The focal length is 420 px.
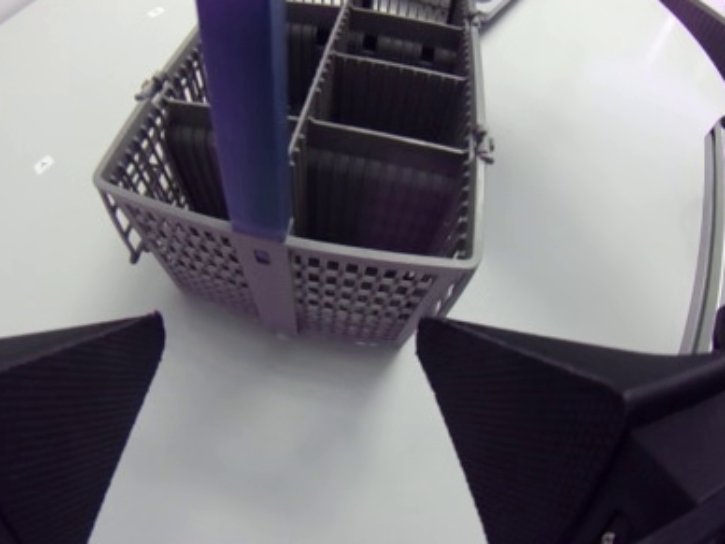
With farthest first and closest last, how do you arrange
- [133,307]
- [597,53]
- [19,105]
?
[597,53], [19,105], [133,307]

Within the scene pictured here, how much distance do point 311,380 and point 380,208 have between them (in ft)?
0.347

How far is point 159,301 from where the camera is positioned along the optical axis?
0.242m

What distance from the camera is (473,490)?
0.293 ft

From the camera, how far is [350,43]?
0.739ft

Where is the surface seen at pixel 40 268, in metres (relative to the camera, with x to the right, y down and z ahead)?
(-0.226, 0.004, 0.238)

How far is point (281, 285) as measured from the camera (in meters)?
0.167

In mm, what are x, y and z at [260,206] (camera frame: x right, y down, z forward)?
(-29, -19, 119)

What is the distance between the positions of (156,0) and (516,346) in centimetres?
52.8

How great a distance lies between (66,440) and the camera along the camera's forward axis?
58 mm

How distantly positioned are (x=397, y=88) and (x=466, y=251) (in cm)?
9.8

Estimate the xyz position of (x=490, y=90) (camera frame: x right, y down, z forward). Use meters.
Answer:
(0.123, -0.161, 0.353)

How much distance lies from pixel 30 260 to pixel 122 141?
17.6 centimetres

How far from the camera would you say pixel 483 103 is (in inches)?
6.83

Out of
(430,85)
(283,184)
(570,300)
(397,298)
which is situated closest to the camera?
(283,184)

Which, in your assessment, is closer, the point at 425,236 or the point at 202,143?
the point at 202,143

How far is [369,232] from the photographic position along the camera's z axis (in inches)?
8.41

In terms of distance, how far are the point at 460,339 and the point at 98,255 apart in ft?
0.833

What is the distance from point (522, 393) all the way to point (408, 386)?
17.1 cm

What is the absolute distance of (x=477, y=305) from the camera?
0.867 ft

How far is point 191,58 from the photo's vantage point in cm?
18.1

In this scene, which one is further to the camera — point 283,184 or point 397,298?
point 397,298

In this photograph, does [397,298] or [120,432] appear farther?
[397,298]
